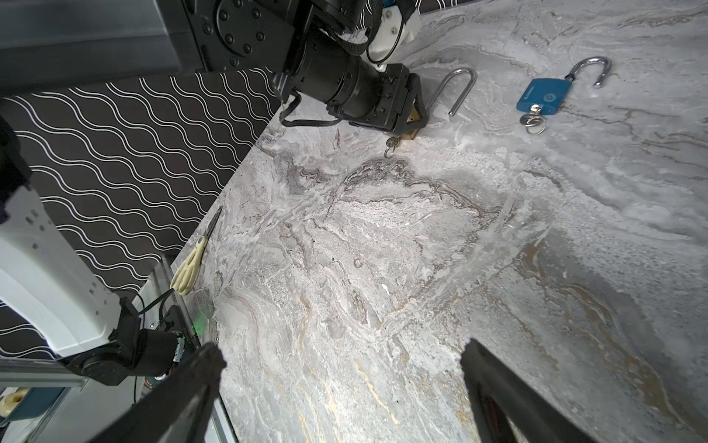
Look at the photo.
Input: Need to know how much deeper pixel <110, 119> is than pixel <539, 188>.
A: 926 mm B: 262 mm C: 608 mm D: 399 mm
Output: B: 262 mm
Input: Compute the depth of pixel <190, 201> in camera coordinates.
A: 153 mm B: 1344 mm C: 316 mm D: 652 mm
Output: D: 652 mm
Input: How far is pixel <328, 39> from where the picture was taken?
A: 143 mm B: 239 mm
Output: B: 239 mm
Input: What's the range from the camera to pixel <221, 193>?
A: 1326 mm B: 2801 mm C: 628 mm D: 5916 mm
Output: C: 628 mm
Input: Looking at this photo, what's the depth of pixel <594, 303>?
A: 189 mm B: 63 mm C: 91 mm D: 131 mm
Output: A: 189 mm
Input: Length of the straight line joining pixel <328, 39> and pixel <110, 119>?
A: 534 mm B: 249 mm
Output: A: 534 mm
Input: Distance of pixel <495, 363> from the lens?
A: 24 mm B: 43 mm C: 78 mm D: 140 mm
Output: C: 78 mm
